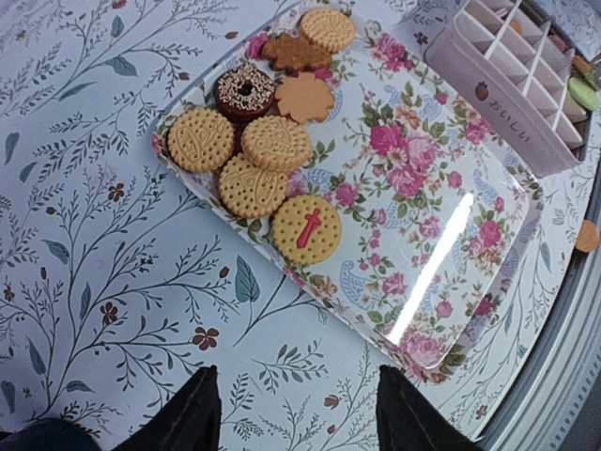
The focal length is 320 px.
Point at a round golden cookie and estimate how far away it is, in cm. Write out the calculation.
Location: (307, 225)
Opposite edges: (272, 230), (341, 230)
Size in pixels = 341 − 272 = 69 px
Real size ≈ 4.7 cm
Distance from the camera = focal length × real size / size in pixels = 320 × 4.7 / 69 = 21.8 cm
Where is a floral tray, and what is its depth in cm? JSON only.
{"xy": [439, 215], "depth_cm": 24.0}
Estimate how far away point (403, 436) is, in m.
0.067
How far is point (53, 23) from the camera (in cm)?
22.5
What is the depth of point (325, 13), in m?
0.242
